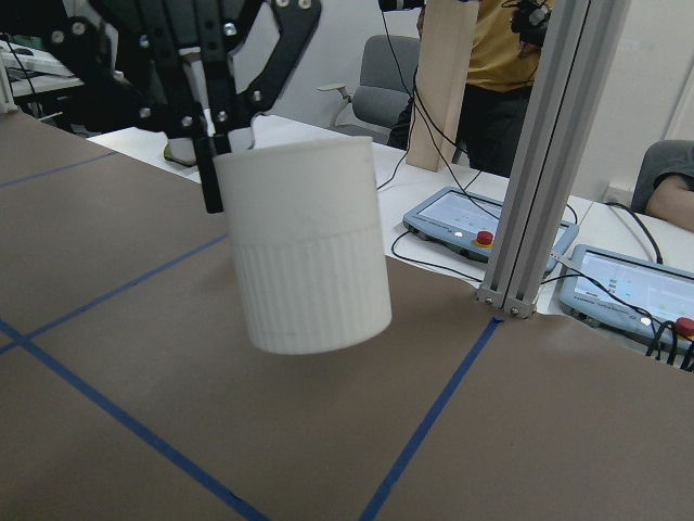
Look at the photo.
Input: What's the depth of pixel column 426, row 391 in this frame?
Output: Around 19.8 inches
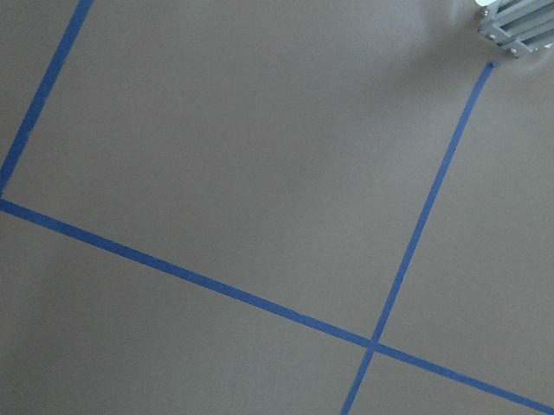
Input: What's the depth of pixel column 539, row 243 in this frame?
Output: Around 19.5 inches
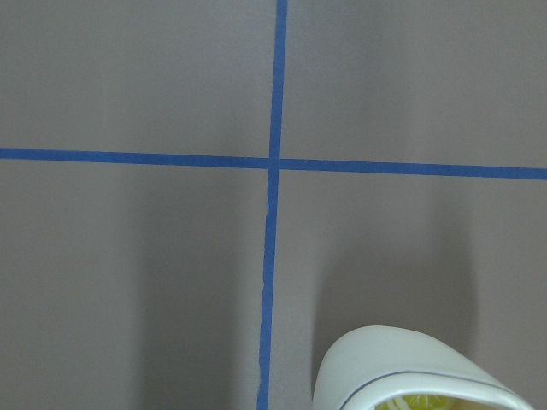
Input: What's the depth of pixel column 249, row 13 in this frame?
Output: Around 14.3 inches
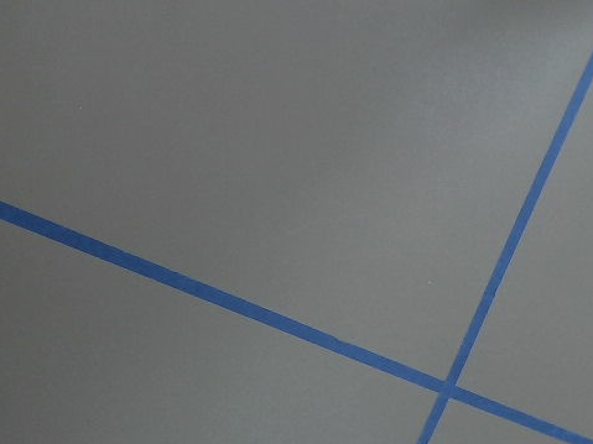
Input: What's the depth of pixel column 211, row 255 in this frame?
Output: Around 14.8 inches
